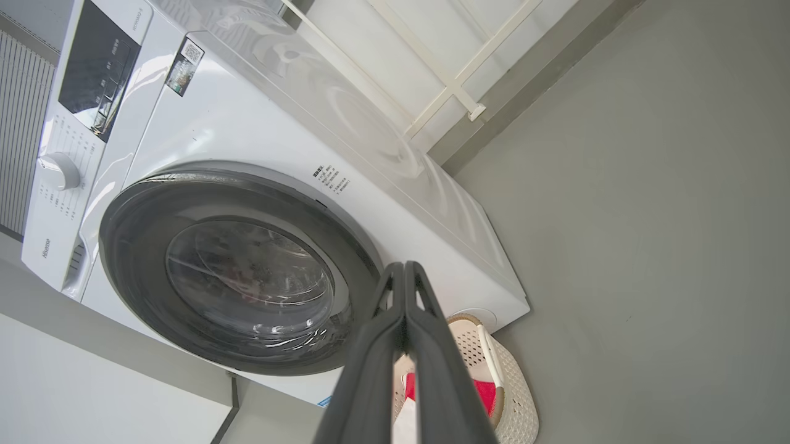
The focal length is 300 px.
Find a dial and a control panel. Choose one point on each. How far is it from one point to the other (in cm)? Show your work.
Dial: pixel (59, 171), depth ≈ 44.5 cm
Control panel: pixel (92, 74), depth ≈ 38.0 cm
Gap across the image ≈ 16.1 cm
Depth gap = 44.5 − 38.0 = 6.5 cm
Distance = √(gap across the image² + depth gap²) = √(16.1² + 6.5²) = 17.4 cm
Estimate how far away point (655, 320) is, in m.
0.459
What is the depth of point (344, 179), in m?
0.444
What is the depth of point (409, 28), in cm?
121.1
